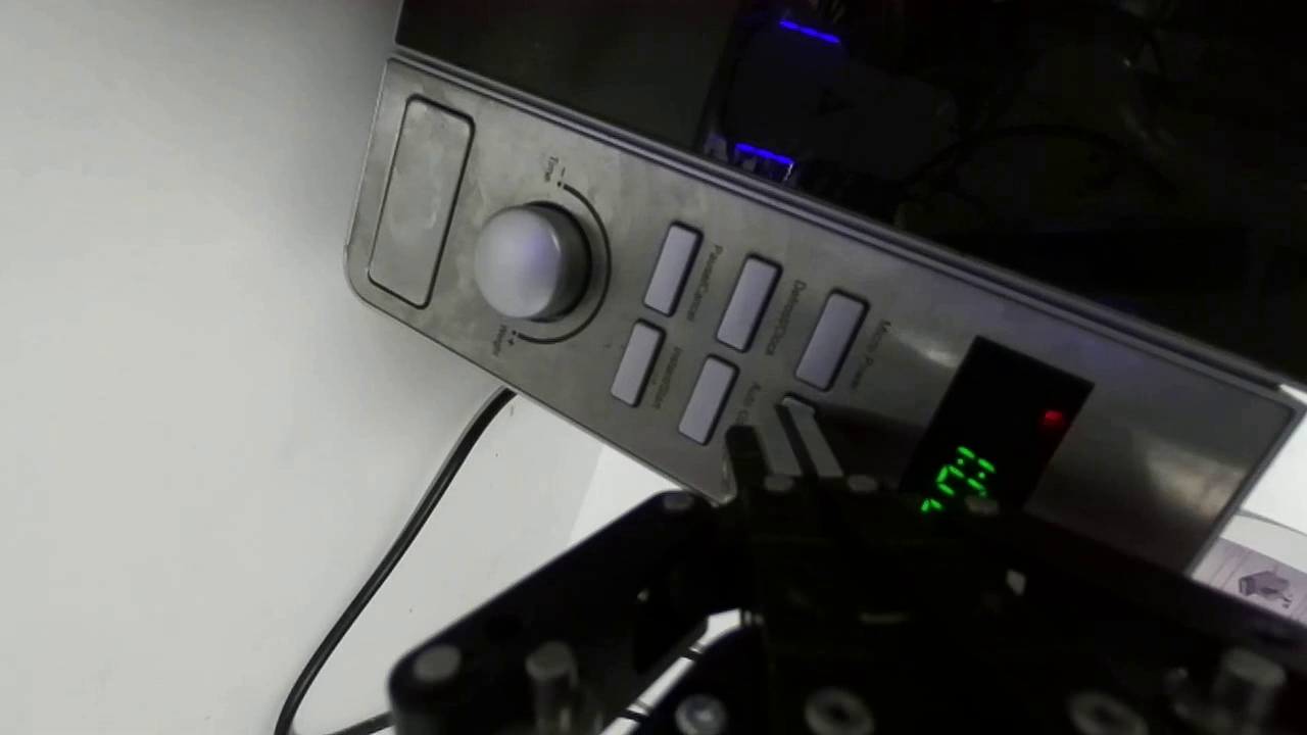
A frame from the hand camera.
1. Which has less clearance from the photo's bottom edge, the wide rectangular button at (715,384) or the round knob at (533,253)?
the wide rectangular button
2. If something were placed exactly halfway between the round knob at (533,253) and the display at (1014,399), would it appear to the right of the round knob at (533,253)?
yes
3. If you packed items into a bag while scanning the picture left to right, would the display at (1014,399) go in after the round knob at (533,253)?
yes
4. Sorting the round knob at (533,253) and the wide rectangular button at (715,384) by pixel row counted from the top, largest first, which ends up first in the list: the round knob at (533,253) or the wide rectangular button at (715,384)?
the wide rectangular button
